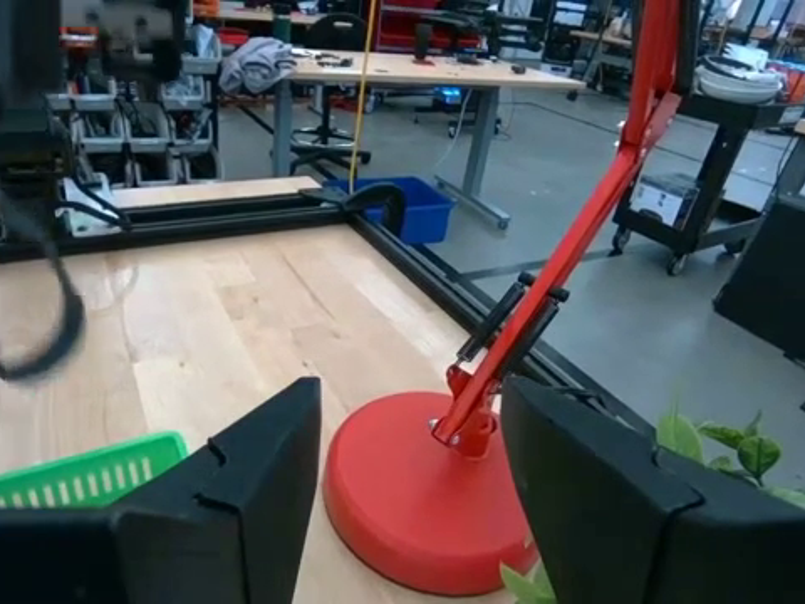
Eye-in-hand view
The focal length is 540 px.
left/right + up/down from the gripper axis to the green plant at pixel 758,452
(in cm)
14.7 to the right; 7.3 down

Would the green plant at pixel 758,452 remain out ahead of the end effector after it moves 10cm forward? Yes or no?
no

